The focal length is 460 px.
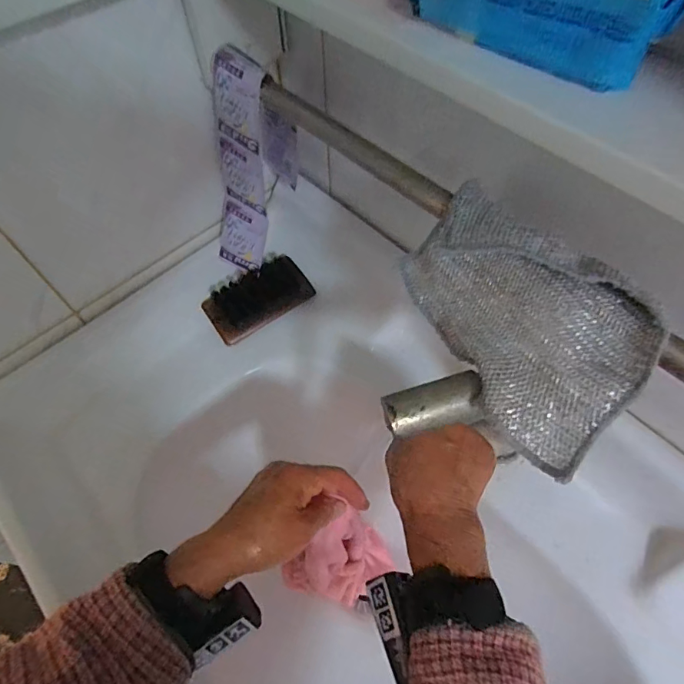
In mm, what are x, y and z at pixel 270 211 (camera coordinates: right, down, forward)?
(-92, -168, 598)

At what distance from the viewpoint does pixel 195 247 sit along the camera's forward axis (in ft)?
1.86

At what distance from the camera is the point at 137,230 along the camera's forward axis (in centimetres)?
50.8

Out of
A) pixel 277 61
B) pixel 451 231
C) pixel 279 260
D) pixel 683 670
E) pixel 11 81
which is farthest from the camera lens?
pixel 279 260

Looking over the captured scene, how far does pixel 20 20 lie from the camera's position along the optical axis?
0.30 metres

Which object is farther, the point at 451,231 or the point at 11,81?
the point at 11,81

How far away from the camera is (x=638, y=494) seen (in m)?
0.42

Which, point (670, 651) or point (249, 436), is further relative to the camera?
point (249, 436)

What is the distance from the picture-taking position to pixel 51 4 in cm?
30.3

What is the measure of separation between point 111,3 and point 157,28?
0.04m

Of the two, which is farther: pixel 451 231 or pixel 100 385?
pixel 100 385

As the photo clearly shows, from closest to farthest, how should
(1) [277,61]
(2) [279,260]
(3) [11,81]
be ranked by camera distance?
(3) [11,81], (1) [277,61], (2) [279,260]

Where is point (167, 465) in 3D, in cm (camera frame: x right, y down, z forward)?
(-19.0, 13.4, 50.3)

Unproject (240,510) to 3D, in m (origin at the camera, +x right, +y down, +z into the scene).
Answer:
(-0.073, 0.122, 0.335)

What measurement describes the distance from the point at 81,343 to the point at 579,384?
494mm

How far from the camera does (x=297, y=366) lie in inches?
22.14

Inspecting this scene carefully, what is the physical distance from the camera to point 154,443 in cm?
49.1

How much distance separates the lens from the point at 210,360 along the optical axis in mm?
541

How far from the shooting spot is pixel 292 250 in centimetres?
59.1

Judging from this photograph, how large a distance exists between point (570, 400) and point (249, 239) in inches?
15.70

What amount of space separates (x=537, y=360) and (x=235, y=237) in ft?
1.29

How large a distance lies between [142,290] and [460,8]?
0.44 meters

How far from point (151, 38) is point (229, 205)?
0.18 metres
